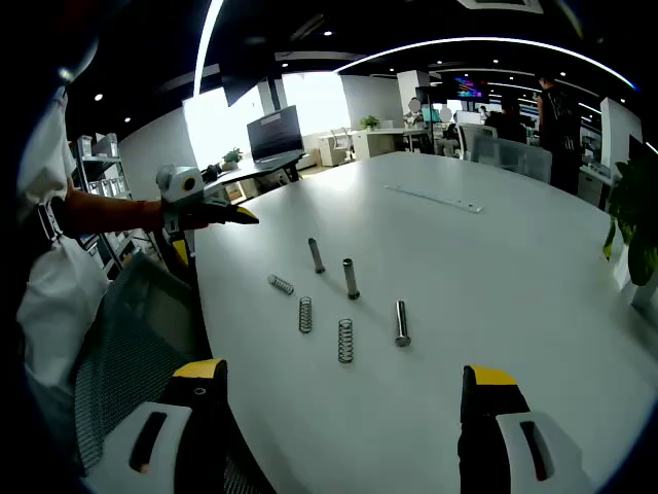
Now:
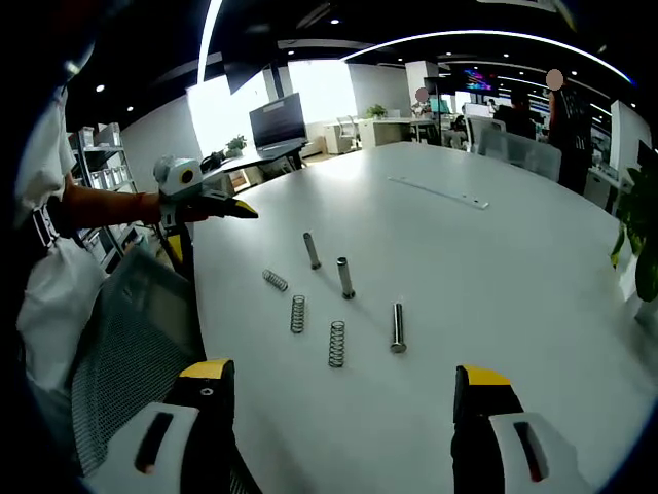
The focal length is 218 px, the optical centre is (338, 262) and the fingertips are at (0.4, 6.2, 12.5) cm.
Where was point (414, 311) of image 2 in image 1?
[416, 308]
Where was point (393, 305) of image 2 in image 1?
[395, 302]
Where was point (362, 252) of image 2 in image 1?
[362, 257]
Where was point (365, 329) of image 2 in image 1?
[370, 327]
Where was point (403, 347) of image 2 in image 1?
[407, 340]
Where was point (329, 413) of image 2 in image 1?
[339, 407]
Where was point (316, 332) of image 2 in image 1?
[322, 332]
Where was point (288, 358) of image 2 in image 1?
[297, 357]
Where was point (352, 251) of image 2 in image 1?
[353, 254]
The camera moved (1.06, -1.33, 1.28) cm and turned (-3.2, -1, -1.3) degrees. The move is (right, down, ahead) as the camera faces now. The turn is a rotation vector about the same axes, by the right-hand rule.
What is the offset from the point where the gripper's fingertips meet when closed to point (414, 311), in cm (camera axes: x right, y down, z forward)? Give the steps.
Same point in image 1: (416, 308)
Lens distortion: small
Corrected for the turn = (416, 308) rotated by (3.2, 1, 1.3) degrees = (419, 297)
Parallax in y = 297 - 311 = -14 px
Pixels from centre = 297 - 262 = 35 px
Depth = (focal length * move down - pixels from centre * move ahead) / parallax = (218 * (-1.33) - 35 * 1.28) / (-14) = (-289.94 - 44.8) / (-14) = -334.74 / (-14) = 23.9 cm
Right of the camera ≈ 8.8 cm
Down from the camera ≈ 5.7 cm
From the fingertips = (right, down, depth) - fingertips = (8.8, 5.7, 23.9) - (0.4, 6.2, 12.5) = (8.4, -0.5, 11.4) cm
Between the fingers? no
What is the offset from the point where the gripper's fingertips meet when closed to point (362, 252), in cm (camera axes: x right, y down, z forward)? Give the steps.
Same point in image 1: (362, 257)
Lens distortion: small
Corrected for the turn = (362, 257) rotated by (3.2, 1, 1.3) degrees = (366, 245)
Parallax in y = 245 - 252 = -7 px, too small to triangulate
Depth by eye ≈ 34.8 cm
Right of the camera = (x - centre x) * depth / focal length = (362 - 338) * 34.8 / 218 = 3.8 cm
Down from the camera = (y - centre y) * depth / focal length = (252 - 262) * 34.8 / 218 = -1.6 cm
From the fingertips = (right, down, depth) - fingertips = (3.8, -1.6, 34.8) - (0.4, 6.2, 12.5) = (3.4, -7.8, 22.3) cm
Between the fingers? no
